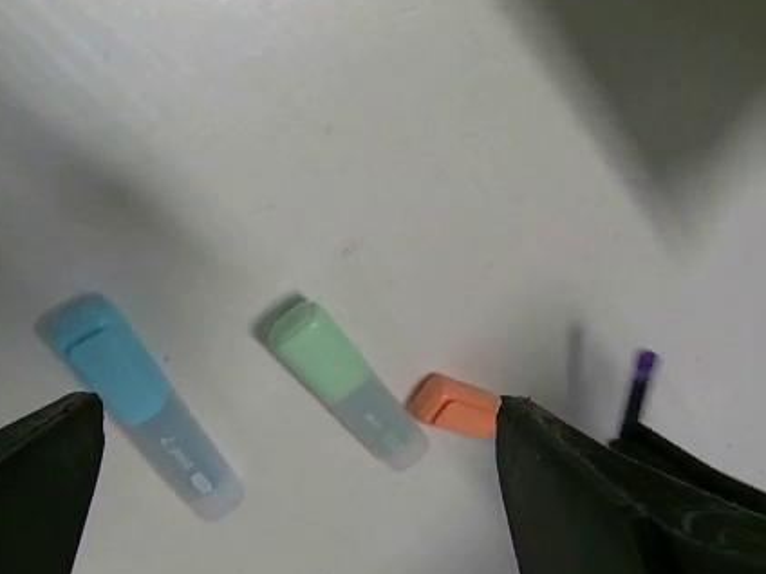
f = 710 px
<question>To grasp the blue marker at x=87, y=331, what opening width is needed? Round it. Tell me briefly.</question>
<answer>The blue marker at x=87, y=331 measures 2 cm across.</answer>
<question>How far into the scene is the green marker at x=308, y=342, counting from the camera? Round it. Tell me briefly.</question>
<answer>From where the picture was taken, the green marker at x=308, y=342 is about 26 cm away.</answer>
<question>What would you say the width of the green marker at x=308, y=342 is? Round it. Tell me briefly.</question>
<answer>A gripper closing on the green marker at x=308, y=342 needs an opening of about 2 cm.</answer>
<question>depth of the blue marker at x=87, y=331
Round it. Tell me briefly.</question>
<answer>The blue marker at x=87, y=331 lies at roughly 23 cm from the camera.</answer>
